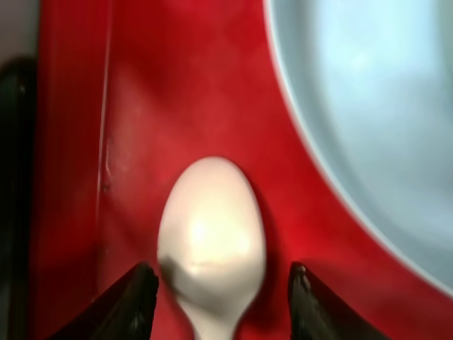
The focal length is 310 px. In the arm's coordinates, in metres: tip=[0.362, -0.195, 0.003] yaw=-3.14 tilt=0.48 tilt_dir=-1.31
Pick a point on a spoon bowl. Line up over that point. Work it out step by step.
Spoon bowl: at (209, 227)
Spot straight below the gripper: (218, 279)
Offset right in the image ~ -0.003 m
Offset up in the image ~ 0.017 m
Image right, in the arm's axes = (cos(yaw), sin(yaw)) = (cos(-3.14), sin(-3.14)) = (-1.000, -0.002)
Image up, in the arm's axes = (-sin(yaw), cos(yaw)) = (0.002, -1.000)
Move = offset right * image right + offset up * image up = -0.003 * (-1.000, -0.002) + 0.017 * (0.002, -1.000) = (0.003, -0.017) m
Goal = tip + move = (0.362, -0.195) + (0.003, -0.017) = (0.365, -0.212) m
Length of the move = sqrt(0.003**2 + (-0.017)**2) = 0.017 m
Lined up to begin with (within 0.02 m)? 0.017 < 0.02, so yes
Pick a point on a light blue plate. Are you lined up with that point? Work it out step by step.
Light blue plate: at (393, 142)
Spot straight below the gripper: (218, 279)
Offset right in the image ~ 0.050 m
Offset up in the image ~ 0.043 m
Image right, in the arm's axes = (cos(yaw), sin(yaw)) = (cos(-3.14), sin(-3.14)) = (-1.000, -0.002)
Image up, in the arm's axes = (-sin(yaw), cos(yaw)) = (0.002, -1.000)
Move = offset right * image right + offset up * image up = 0.050 * (-1.000, -0.002) + 0.043 * (0.002, -1.000) = (-0.050, -0.043) m
Goal = tip + move = (0.362, -0.195) + (-0.050, -0.043) = (0.312, -0.238) m
Length of the move = sqrt((-0.050)**2 + (-0.043)**2) = 0.066 m
Lined up (within 0.02 m)? 0.066 >= 0.02, so no
